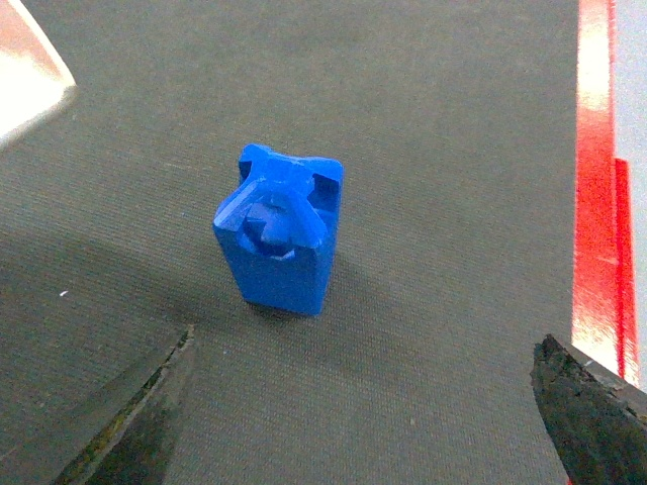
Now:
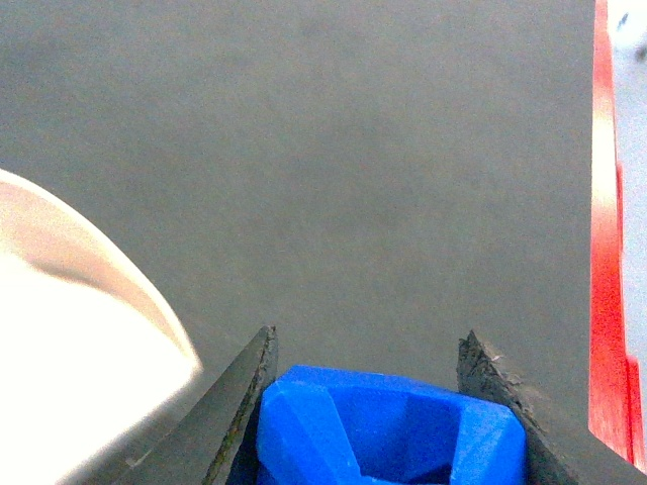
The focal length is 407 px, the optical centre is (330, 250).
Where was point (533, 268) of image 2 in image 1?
[508, 76]
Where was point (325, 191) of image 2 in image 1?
[272, 12]
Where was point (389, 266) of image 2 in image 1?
[349, 80]
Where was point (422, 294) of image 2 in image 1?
[386, 104]
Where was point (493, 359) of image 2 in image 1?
on the gripper
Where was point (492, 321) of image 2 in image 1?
[464, 127]
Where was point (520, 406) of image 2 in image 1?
on the gripper
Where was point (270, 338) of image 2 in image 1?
on the gripper
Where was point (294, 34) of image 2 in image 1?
out of view
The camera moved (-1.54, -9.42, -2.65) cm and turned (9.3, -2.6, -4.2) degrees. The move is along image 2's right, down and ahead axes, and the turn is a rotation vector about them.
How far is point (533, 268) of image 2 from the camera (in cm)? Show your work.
In image 1: (508, 76)
Lens distortion: small
Without the rotation = (508, 76) rotated by (-9.3, 2.6, 4.2) degrees = (530, 160)
Disparity in y = 160 - 268 = -108 px
Pixels from centre = 160 - 250 = -90 px
Depth = (focal length * move down - pixels from centre * move ahead) / disparity = (407 * (-9.42) - (-90) * (-2.65)) / (-108) = (-3833.94 - 238.5) / (-108) = -4072.44 / (-108) = 37.7 cm
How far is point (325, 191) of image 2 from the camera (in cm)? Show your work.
In image 1: (272, 12)
Lens distortion: small
Without the rotation = (272, 12) rotated by (-9.3, 2.6, 4.2) degrees = (308, 92)
Disparity in y = 92 - 191 = -99 px
Pixels from centre = 92 - 250 = -158 px
Depth = (focal length * move down - pixels from centre * move ahead) / disparity = (407 * (-9.42) - (-158) * (-2.65)) / (-99) = (-3833.94 - 418.7) / (-99) = -4252.64 / (-99) = 43.0 cm
